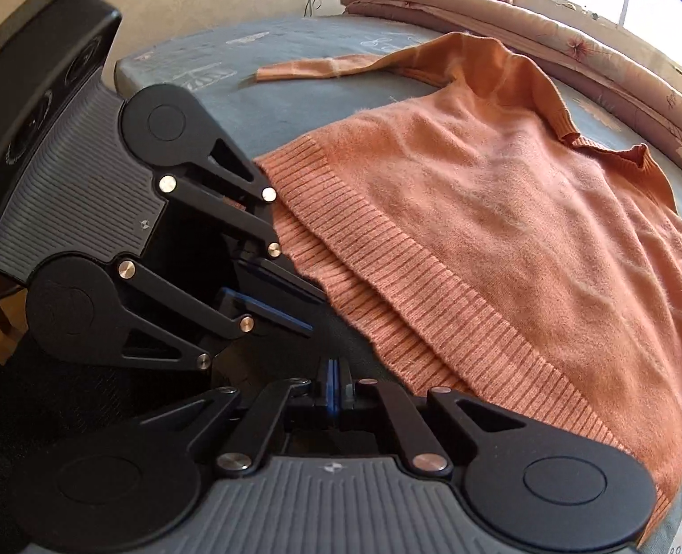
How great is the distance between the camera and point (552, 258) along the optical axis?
21.9 cm

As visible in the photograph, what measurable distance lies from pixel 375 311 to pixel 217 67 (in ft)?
1.953

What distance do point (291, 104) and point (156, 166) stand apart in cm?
30.7

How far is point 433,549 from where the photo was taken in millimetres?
32

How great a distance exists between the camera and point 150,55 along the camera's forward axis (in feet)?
2.253

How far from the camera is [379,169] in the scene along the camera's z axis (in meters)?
0.281

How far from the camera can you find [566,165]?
0.333 m

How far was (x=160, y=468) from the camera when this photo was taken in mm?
45

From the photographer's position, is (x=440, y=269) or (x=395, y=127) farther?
(x=395, y=127)

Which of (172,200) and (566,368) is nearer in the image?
(172,200)

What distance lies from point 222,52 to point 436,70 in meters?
0.490

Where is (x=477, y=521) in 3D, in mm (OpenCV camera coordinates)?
(21, 36, 36)

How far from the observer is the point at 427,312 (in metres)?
0.192

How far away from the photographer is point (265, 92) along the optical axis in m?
0.409

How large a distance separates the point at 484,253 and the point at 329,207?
0.119 meters

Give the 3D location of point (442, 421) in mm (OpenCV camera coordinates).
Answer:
(26, 36, 75)

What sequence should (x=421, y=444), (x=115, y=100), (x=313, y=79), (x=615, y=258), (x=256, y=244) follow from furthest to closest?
(x=313, y=79), (x=615, y=258), (x=256, y=244), (x=115, y=100), (x=421, y=444)
